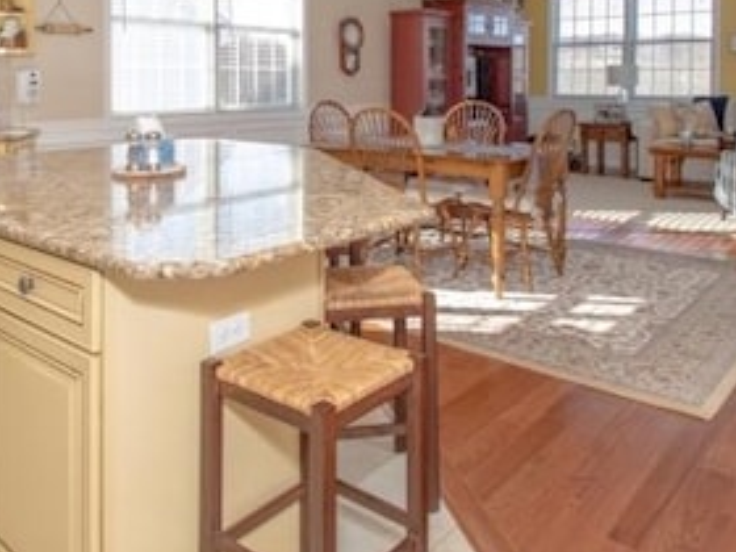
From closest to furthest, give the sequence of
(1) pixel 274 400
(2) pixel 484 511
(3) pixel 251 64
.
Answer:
(1) pixel 274 400
(2) pixel 484 511
(3) pixel 251 64

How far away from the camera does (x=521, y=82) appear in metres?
9.47

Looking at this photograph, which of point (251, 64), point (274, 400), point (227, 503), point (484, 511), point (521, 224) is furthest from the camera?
point (251, 64)

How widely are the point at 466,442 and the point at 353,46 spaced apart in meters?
5.30

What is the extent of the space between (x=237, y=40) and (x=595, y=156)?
543 centimetres

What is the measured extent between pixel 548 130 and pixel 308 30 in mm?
2903

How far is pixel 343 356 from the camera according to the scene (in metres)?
1.71

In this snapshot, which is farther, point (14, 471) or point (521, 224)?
point (521, 224)

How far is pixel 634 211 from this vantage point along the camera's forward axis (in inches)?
294

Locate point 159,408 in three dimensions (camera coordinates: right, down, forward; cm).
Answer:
(-42, 26, 164)

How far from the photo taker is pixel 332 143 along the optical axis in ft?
18.0

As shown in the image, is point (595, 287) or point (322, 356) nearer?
point (322, 356)

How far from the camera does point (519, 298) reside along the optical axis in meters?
4.53

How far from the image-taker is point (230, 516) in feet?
6.10

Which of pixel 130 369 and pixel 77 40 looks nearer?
pixel 130 369

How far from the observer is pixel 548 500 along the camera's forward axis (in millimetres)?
2477

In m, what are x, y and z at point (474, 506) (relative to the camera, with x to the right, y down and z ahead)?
(0.30, 0.66, 2.44)

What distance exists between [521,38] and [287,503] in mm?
8321

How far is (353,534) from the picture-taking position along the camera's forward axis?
2252 mm

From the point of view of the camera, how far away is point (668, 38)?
9756 mm

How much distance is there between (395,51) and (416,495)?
670 centimetres

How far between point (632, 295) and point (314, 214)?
3159 mm

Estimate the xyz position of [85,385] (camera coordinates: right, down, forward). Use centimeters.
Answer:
(-53, 20, 154)
